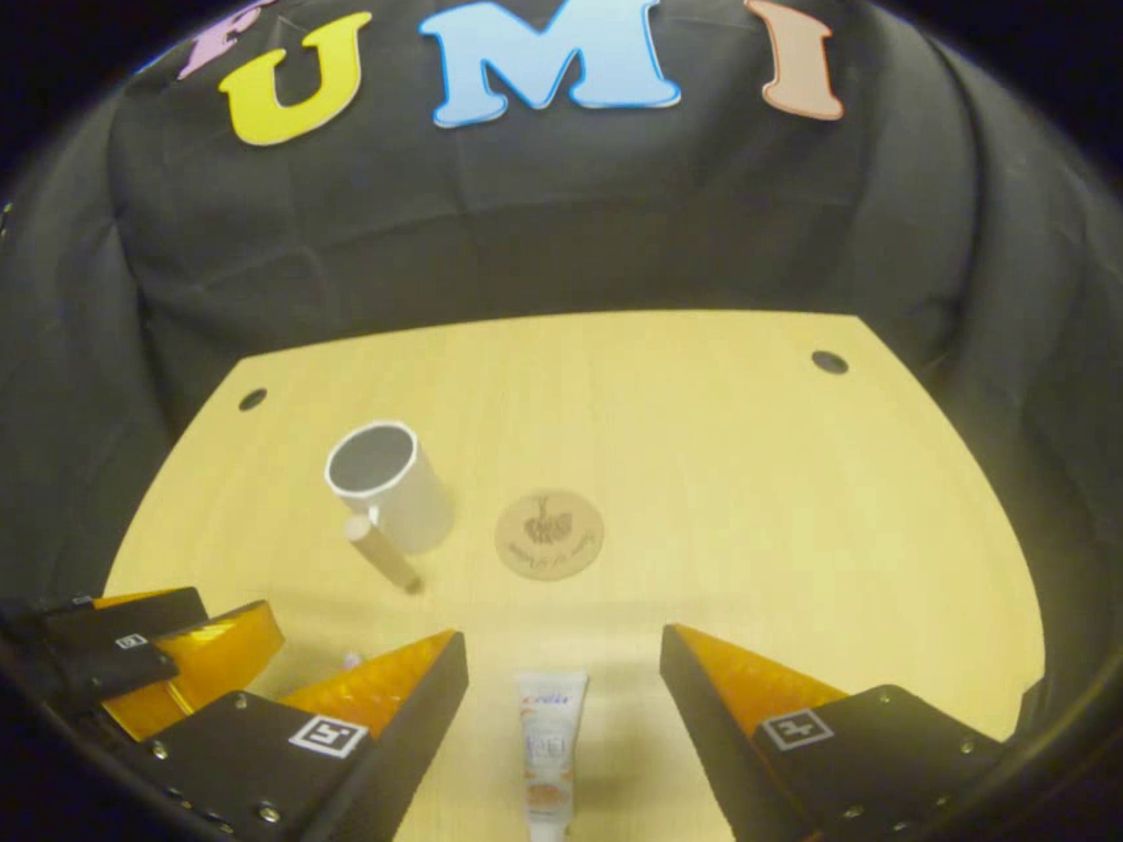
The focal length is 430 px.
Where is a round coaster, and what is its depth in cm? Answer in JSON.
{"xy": [546, 537], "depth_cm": 35.2}
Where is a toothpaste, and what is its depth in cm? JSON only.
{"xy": [552, 691], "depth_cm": 25.5}
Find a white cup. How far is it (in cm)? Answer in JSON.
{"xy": [383, 455], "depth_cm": 33.2}
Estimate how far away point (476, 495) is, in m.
0.393
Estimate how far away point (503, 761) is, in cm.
22.7
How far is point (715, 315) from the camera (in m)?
0.589
